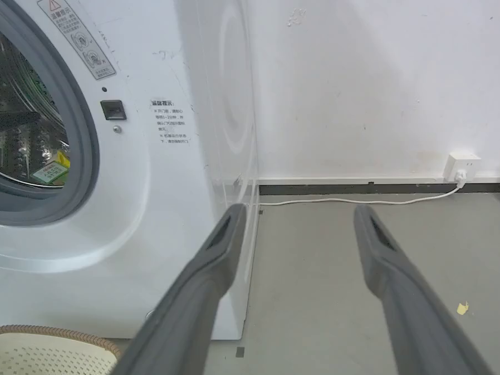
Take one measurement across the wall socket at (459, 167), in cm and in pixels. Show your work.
Real size ≈ 10.6 cm
Edges: (445, 167), (478, 167)
Size in the image = 478 - 445 = 33 px
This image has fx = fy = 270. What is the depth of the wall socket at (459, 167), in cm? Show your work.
Distance from the camera = focal length × real size / size in the image = 270 × 10.6 / 33 = 86.7 cm
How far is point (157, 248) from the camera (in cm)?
38.8
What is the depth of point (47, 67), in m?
0.27
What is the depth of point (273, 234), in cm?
83.2
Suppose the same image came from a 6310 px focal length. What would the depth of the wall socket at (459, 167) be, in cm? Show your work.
Distance from the camera = focal length × real size / size in the image = 6310 × 10.6 / 33 = 2026.8 cm
